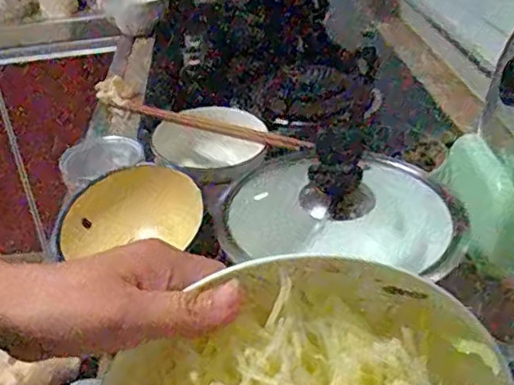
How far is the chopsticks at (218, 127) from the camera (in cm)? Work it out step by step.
Opposite edges: (97, 97), (310, 149)
True size ≈ 23.2 cm
Size in pixels = √((310 - 97)² + (149 - 97)²) = 219 px
Focal length ≈ 610 px
Distance = focal length · true size / size in pixels = 610 · 23.2 / 219 = 64.6 cm
